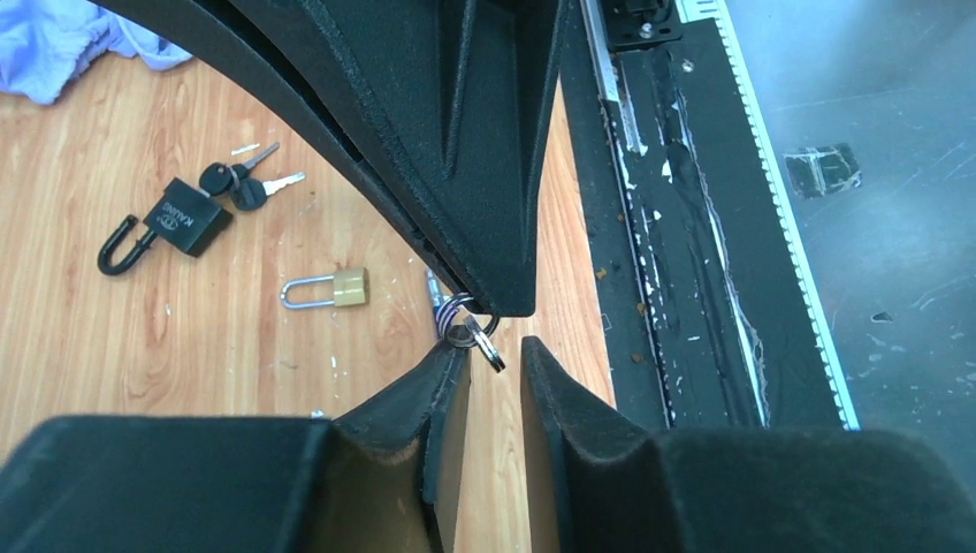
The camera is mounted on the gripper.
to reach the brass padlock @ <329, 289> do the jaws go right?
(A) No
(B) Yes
A
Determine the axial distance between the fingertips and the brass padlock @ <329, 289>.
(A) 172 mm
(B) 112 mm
A
